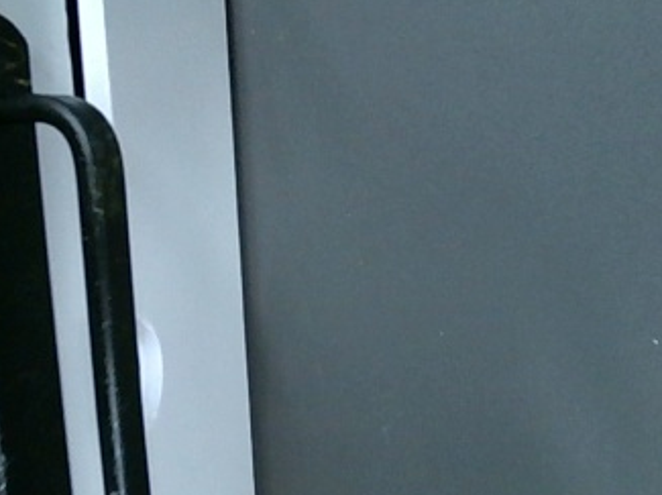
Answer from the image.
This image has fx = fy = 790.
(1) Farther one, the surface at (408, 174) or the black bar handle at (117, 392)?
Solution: the surface at (408, 174)
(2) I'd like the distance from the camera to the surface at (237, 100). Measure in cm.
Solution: approx. 34.3 cm
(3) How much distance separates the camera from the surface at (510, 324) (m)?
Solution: approx. 0.330 m
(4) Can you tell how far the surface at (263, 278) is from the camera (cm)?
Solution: approx. 35.2 cm
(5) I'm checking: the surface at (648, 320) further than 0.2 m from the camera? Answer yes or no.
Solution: yes
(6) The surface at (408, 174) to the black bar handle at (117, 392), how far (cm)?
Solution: approx. 17.5 cm
